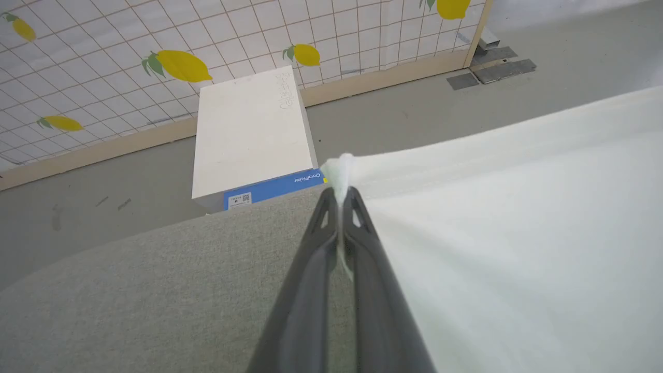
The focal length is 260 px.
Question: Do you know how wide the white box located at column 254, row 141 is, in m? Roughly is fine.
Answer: 0.22 meters.

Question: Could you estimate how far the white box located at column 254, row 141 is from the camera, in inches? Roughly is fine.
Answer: 19 inches.

